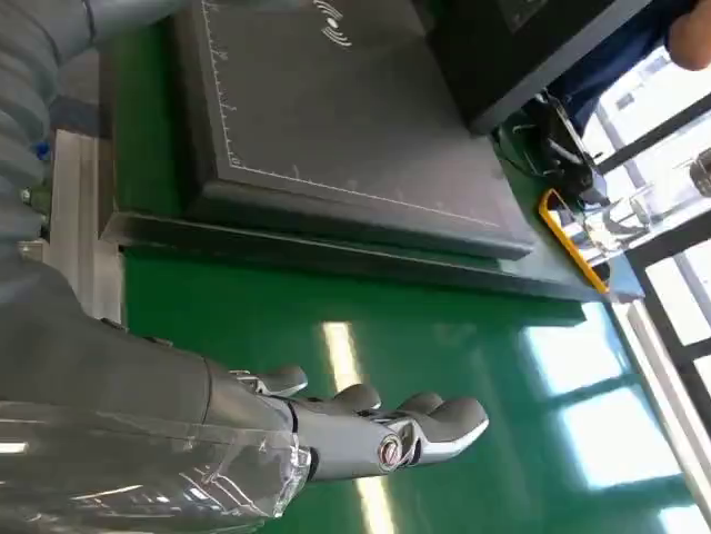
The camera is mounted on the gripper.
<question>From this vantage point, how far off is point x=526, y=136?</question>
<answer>76.4cm</answer>
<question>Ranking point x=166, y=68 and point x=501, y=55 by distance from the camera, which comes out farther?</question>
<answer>Point x=501, y=55</answer>
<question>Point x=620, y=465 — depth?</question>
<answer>62.7cm</answer>
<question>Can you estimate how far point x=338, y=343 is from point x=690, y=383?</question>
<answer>311.8cm</answer>
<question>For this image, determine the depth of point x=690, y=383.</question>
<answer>275.6cm</answer>
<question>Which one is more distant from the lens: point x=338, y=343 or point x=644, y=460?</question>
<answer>Point x=644, y=460</answer>
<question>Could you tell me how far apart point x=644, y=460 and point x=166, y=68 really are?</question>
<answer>76.7cm</answer>
